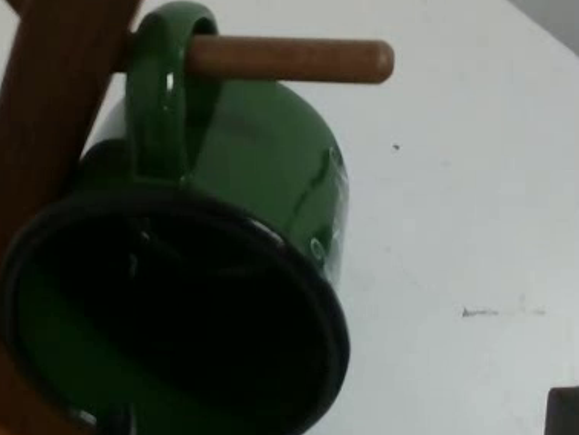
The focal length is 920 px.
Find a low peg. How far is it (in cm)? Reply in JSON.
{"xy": [290, 58], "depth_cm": 20.0}
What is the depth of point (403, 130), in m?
0.48
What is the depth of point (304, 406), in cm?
23.8
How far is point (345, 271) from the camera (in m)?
0.41
